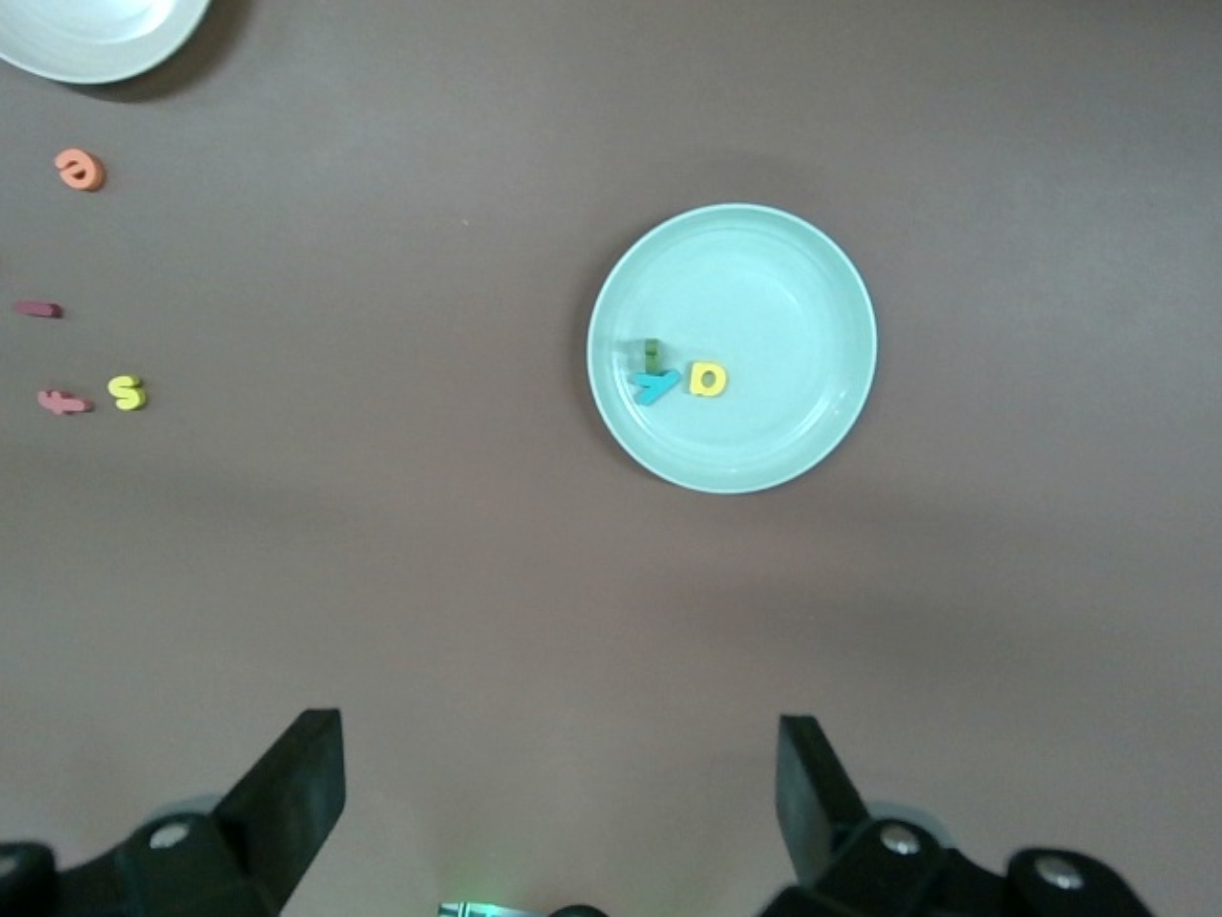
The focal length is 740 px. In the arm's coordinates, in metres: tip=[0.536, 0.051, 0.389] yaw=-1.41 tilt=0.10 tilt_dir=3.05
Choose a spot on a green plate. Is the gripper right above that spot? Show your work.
Green plate: pixel (764, 285)
Where the gripper would land: (608, 428)
Gap right in the image ≈ 0.111 m
Gap up in the image ≈ 0.102 m
Image right, in the arm's axes = (cos(yaw), sin(yaw)) = (cos(-1.41), sin(-1.41)) = (0.160, -0.987)
Image up, in the arm's axes = (-sin(yaw), cos(yaw)) = (0.987, 0.160)
Move = gap right × image right + gap up × image up = 0.111 × (0.160, -0.987) + 0.102 × (0.987, 0.160) = (0.118, -0.093) m
New position = tip + move = (0.536, 0.051) + (0.118, -0.093) = (0.654, -0.042) m
Distance to move = √(0.118² + (-0.093)²) = 0.150 m
Lined up (within 0.02 m)? 0.150 ≥ 0.02, so no
